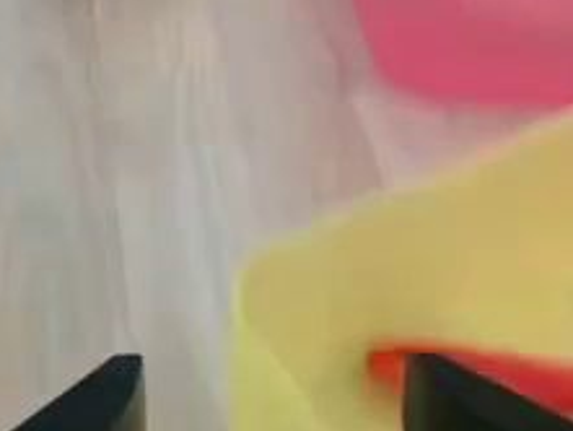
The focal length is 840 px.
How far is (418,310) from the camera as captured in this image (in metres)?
0.256

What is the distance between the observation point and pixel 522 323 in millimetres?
267

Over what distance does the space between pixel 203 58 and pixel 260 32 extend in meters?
0.032

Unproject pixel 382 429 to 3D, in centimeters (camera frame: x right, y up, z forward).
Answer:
(2.5, -5.8, 23.0)

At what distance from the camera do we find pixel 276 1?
14.24 inches

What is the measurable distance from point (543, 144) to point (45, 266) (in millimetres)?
147

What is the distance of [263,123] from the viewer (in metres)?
0.306

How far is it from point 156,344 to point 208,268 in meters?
0.032

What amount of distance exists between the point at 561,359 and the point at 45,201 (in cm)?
16.4

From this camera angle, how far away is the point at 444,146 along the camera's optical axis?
1.047 feet

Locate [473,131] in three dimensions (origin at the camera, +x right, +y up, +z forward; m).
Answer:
(0.069, 0.031, 0.328)

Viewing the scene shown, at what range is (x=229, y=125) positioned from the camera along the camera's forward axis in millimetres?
302

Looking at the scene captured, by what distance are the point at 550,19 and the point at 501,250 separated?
0.292ft

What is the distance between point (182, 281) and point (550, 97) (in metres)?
0.172

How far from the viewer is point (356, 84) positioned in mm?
333

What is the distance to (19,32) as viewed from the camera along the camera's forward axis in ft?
1.030

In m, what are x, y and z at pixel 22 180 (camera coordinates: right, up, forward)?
(-0.085, 0.011, 0.263)

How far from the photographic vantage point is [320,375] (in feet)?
0.775
